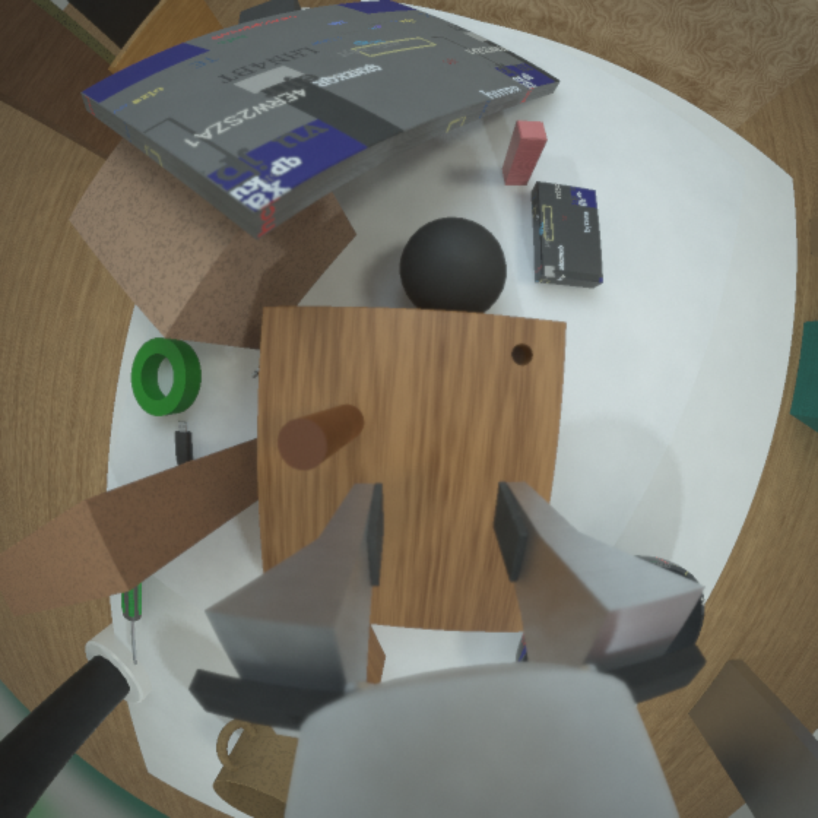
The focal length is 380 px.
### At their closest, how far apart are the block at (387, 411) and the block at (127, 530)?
17 mm

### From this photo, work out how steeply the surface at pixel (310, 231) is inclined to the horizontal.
90°

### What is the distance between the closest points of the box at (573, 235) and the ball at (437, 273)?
24 mm

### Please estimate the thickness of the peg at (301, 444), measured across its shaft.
15 mm

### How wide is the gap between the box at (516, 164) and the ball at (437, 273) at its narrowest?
49 mm

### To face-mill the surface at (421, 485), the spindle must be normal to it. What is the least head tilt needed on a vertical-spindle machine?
0°

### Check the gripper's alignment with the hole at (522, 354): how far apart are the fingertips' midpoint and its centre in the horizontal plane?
61 mm

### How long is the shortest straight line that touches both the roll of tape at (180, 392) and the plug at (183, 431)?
6 mm

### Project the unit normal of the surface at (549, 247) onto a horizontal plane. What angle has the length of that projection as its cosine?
89°

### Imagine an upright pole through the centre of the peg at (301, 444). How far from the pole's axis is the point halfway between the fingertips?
45 mm

